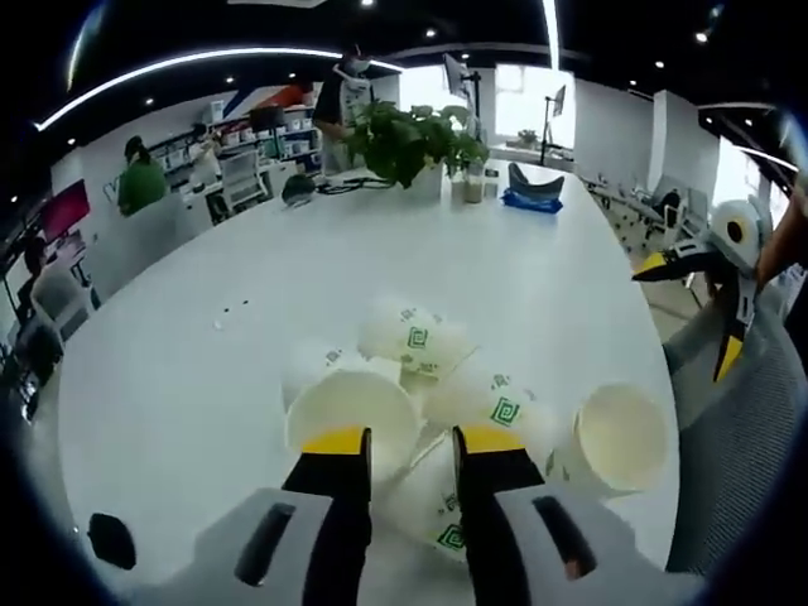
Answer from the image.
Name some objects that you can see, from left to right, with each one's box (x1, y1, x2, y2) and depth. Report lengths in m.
computer monitor: [249, 106, 285, 133], 2.693 m
white paper cup: [282, 340, 400, 412], 0.184 m
white paper cup: [287, 362, 422, 485], 0.124 m
black cable: [317, 177, 395, 196], 0.928 m
green potted plant: [346, 101, 487, 189], 0.585 m
white paper cup: [359, 297, 476, 379], 0.218 m
white paper cup: [374, 433, 466, 562], 0.109 m
white paper cup: [423, 350, 561, 470], 0.166 m
blue plastic packet: [501, 188, 563, 215], 0.683 m
green potted plant: [518, 129, 538, 149], 3.225 m

